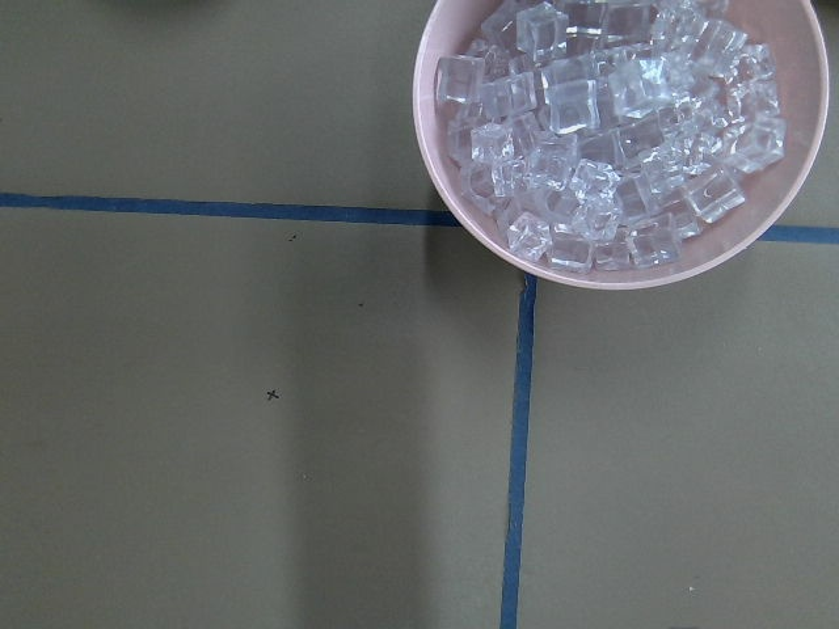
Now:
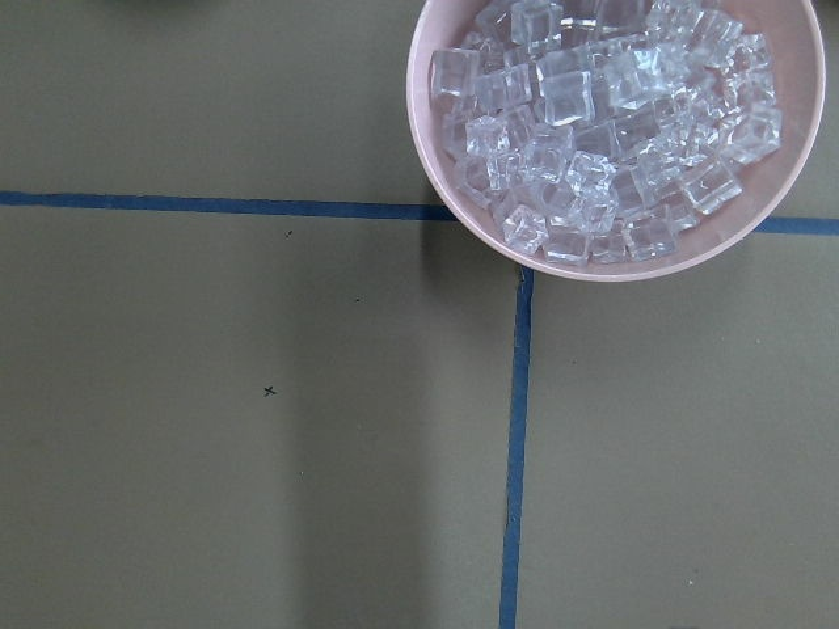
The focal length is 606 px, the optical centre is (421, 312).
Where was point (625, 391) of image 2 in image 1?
[627, 397]
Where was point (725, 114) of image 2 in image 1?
[729, 123]
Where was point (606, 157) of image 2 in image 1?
[610, 165]
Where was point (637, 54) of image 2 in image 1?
[642, 63]
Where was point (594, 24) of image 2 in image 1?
[599, 32]
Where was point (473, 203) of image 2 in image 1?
[478, 210]
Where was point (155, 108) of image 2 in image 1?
[160, 111]
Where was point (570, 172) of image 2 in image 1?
[575, 179]
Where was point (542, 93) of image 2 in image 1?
[546, 101]
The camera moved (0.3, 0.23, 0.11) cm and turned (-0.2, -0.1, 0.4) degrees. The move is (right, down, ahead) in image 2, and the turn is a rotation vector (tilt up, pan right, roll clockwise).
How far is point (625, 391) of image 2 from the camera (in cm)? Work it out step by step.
Match in image 1: (627, 397)
Lens distortion: small
Without the rotation = (627, 397) rotated by (0.2, 0.1, -0.4) degrees = (629, 393)
Disparity in x = 629 − 625 = 4 px, too small to triangulate
Estimated depth ≈ 39.2 cm
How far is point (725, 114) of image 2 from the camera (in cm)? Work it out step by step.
Match in image 1: (729, 123)
Lens distortion: small
Without the rotation = (729, 123) rotated by (0.2, 0.1, -0.4) degrees = (729, 118)
Disparity in x = 729 − 725 = 4 px, too small to triangulate
Estimated depth ≈ 32.9 cm
